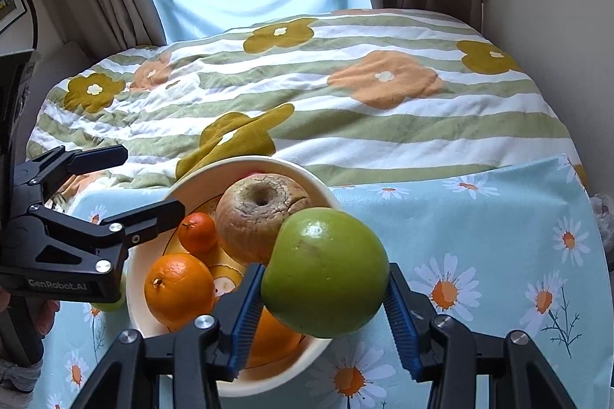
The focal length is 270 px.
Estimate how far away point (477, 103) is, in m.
0.519
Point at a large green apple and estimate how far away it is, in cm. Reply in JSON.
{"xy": [327, 274], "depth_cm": 8.5}
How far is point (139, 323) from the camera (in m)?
0.168
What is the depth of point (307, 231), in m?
0.095
